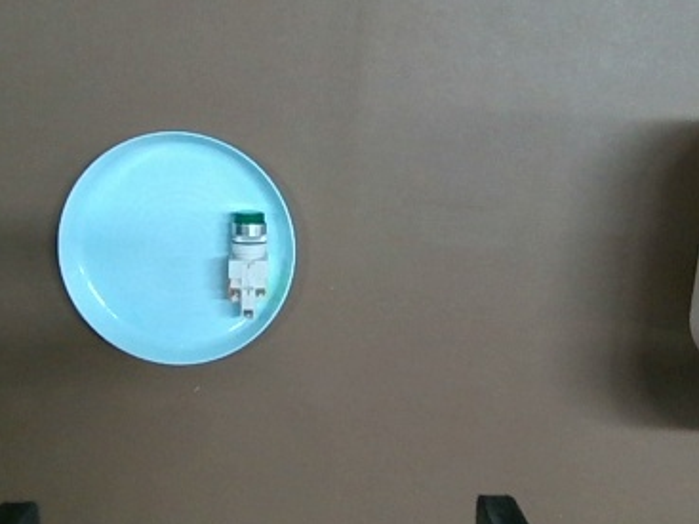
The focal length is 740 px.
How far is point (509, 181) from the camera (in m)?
0.586
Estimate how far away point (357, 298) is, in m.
0.600
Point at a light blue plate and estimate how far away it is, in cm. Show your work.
Position in the image: (143, 233)
Opposite edges: (59, 248), (294, 248)
Apparent size = 294 - 59 = 235 px
True size ~ 18.4 cm
Distance = focal length * true size / apparent size = 740 * 18.4 / 235 = 57.9 cm
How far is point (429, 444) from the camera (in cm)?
62.1
